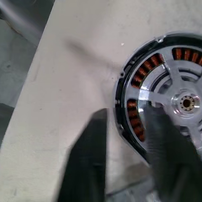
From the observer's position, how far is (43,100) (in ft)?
0.445

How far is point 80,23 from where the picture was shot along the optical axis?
5.41 inches

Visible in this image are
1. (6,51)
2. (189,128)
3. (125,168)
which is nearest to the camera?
(189,128)

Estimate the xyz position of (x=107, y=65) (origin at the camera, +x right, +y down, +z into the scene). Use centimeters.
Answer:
(0.6, -2.9, 13.6)

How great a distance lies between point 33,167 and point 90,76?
0.086m

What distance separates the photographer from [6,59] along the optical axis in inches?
37.34

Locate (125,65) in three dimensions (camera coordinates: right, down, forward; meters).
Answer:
(0.017, -0.025, 0.114)

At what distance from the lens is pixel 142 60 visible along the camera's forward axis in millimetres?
112

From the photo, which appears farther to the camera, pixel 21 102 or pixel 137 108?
pixel 21 102

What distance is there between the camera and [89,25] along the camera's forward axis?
0.137 meters

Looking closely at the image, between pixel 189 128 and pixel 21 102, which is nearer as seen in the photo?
pixel 189 128

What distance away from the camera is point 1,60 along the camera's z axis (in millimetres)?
950

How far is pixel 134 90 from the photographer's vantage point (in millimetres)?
112

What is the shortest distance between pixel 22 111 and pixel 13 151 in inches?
1.30

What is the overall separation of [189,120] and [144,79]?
4.0 cm

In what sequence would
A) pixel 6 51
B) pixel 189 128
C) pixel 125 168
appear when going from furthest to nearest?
pixel 6 51 > pixel 125 168 > pixel 189 128

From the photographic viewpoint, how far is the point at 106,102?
0.134 meters

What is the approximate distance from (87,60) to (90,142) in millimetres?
84

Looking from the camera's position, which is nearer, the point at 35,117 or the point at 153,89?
the point at 153,89

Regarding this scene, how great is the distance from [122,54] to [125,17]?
32 mm

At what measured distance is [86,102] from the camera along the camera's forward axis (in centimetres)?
13.5

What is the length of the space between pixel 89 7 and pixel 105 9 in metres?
0.013

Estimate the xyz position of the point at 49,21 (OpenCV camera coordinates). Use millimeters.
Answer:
(-42, -66, 138)
